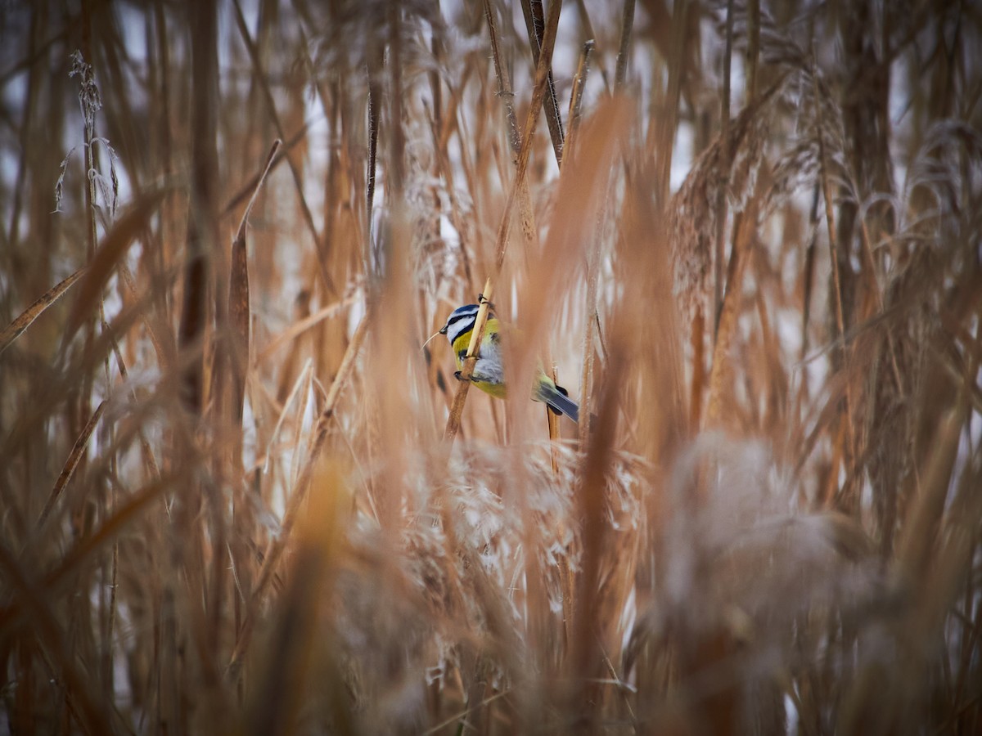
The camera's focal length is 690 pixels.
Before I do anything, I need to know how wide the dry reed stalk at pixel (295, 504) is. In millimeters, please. about 7 mm
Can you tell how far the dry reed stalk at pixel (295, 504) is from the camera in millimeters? about 482 mm
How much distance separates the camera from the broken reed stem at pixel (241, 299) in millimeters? about 533 mm
